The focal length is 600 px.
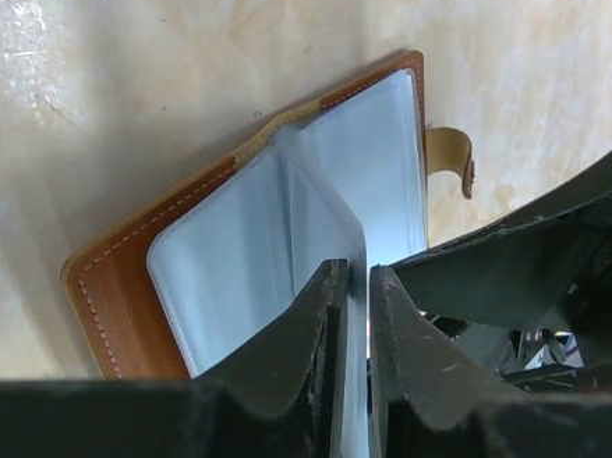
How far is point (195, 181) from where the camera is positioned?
17.8 cm

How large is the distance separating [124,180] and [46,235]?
0.023m

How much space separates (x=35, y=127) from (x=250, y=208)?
0.068 meters

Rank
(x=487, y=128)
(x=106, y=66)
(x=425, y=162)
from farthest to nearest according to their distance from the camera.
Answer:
(x=487, y=128), (x=425, y=162), (x=106, y=66)

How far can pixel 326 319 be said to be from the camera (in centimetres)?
10.9

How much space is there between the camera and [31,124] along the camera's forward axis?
0.140 meters

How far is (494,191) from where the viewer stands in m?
0.334

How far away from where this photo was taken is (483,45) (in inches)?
10.78

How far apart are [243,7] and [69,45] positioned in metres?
0.052

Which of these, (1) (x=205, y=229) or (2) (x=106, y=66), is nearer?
(2) (x=106, y=66)

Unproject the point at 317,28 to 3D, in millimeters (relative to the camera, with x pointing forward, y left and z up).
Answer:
(193, -4, 65)

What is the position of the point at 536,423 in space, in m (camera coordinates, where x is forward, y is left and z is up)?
(0.039, -0.015, -0.013)

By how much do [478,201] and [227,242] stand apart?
0.181 metres

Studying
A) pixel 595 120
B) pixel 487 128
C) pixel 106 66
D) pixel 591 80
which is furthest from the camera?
pixel 595 120

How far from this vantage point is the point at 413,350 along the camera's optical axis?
91mm

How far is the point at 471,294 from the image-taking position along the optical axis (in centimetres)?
19.0

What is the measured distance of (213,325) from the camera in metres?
0.198

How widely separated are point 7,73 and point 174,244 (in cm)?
6.4

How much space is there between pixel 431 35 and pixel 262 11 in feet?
0.305

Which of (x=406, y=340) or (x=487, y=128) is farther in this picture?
(x=487, y=128)

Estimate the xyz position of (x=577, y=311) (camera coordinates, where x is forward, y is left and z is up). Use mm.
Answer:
(200, -93, -28)

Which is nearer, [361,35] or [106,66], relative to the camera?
[106,66]

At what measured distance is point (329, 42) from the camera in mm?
200
